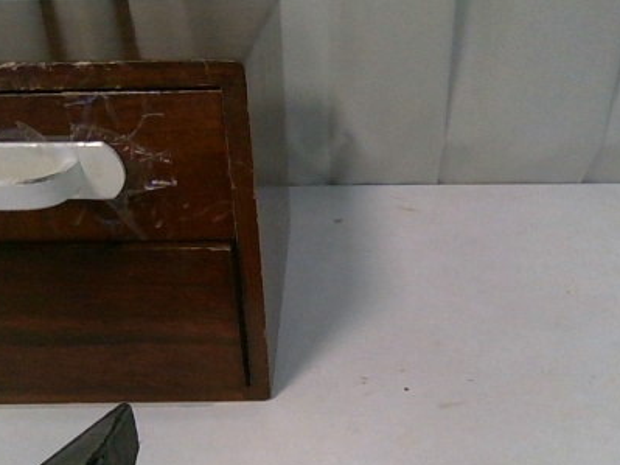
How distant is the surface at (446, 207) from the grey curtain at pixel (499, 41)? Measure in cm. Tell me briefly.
The distance of the grey curtain at pixel (499, 41) from the surface at (446, 207) is about 16.9cm.
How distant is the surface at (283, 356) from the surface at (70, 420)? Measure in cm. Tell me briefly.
The distance of the surface at (70, 420) from the surface at (283, 356) is about 14.5cm.
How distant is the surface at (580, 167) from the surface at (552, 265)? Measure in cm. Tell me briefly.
The distance of the surface at (552, 265) from the surface at (580, 167) is about 18.5cm.
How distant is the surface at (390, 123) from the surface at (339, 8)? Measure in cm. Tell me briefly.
The distance of the surface at (339, 8) from the surface at (390, 123) is about 12.5cm.
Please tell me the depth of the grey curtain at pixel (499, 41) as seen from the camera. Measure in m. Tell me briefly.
The estimated depth of the grey curtain at pixel (499, 41) from the camera is 0.610m.
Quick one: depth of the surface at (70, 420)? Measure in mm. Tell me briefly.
In camera coordinates, the surface at (70, 420) has a depth of 383mm.
